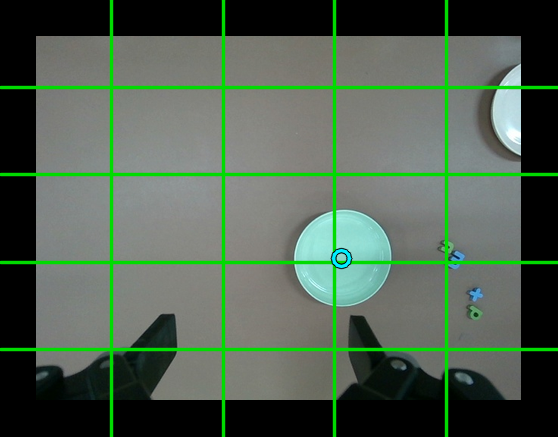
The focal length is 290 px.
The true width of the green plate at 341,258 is 7.9 inches.
